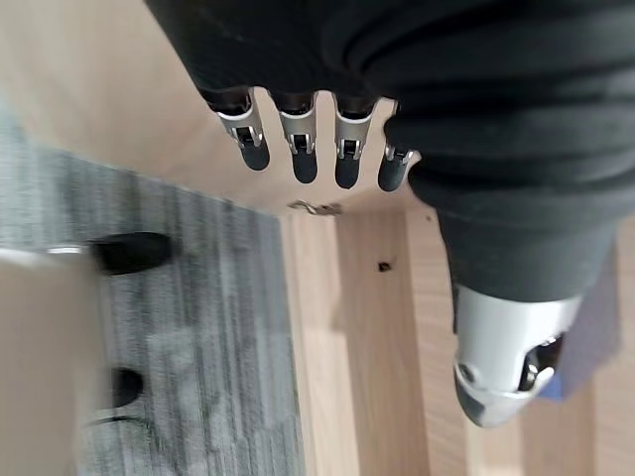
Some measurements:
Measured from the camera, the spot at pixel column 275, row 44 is 6.4 cm away.
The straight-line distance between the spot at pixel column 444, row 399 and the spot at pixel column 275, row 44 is 84.9 cm.
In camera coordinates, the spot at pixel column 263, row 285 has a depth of 69.0 cm.
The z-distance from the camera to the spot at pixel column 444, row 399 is 75.6 cm.
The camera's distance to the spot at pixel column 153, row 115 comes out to 34.7 cm.
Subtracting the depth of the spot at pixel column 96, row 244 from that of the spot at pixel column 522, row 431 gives -18.5 cm.
